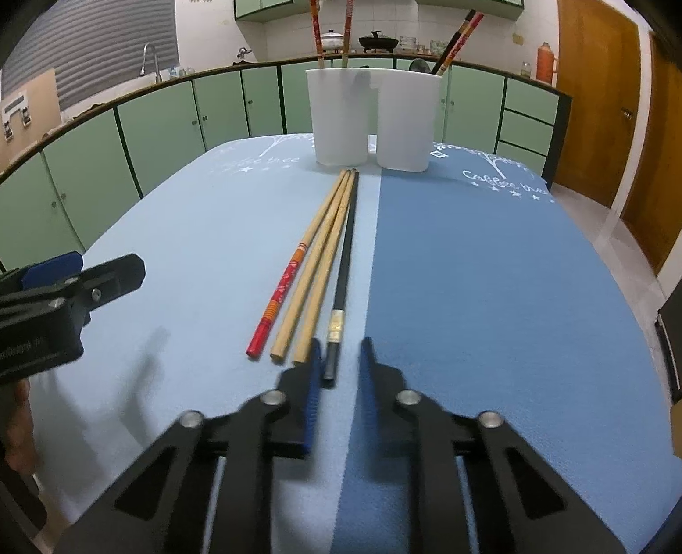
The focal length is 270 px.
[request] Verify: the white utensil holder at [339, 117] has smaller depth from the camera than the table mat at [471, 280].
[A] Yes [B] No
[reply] B
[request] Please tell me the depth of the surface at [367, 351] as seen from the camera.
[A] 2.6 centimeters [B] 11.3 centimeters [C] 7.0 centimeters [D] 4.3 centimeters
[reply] B
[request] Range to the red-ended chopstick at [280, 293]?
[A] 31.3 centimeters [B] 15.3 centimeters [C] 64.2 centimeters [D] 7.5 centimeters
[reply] B
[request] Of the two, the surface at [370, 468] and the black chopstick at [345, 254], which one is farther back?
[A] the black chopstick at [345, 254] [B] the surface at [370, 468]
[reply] A
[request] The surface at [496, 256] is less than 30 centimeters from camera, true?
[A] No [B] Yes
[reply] B
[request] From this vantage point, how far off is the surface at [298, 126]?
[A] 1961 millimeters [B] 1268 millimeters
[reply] A
